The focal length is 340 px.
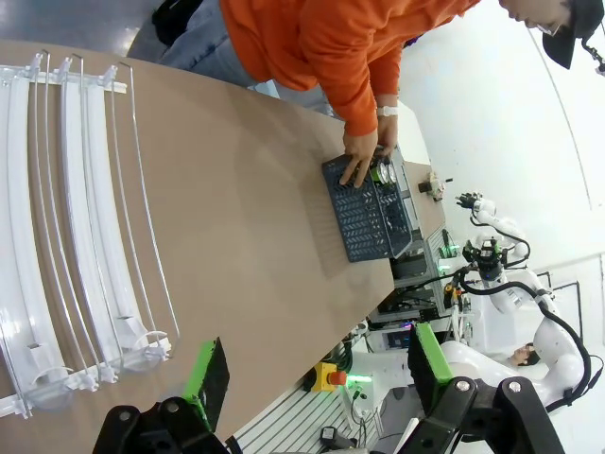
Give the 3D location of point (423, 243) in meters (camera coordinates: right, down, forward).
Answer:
(0.862, 0.078, 2.368)

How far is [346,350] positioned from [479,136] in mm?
3530

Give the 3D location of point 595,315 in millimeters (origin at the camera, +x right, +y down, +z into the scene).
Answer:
(3427, 971, 2895)

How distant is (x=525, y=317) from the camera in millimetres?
2377

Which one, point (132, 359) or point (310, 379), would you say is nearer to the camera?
point (132, 359)

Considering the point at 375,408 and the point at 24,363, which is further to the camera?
the point at 375,408

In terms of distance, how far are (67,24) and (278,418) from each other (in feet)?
5.771

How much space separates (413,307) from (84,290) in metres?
2.730

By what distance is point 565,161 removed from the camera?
9.858 ft

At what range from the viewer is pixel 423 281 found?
2.446 m

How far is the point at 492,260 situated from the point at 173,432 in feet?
3.630

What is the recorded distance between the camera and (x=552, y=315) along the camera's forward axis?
811 mm

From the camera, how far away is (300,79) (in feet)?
2.365

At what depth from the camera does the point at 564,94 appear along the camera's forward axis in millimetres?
2867

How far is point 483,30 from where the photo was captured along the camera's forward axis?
3.269m

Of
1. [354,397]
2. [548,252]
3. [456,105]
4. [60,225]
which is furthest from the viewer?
[456,105]

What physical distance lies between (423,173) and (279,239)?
233.7 cm

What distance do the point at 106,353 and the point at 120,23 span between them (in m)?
1.733

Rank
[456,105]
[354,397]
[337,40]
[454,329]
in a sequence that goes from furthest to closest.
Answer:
1. [456,105]
2. [454,329]
3. [354,397]
4. [337,40]

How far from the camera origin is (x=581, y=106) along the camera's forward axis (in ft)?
9.087

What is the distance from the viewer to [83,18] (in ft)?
3.819

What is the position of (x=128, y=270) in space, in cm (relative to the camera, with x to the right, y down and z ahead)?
(-21.3, 4.7, 38.1)
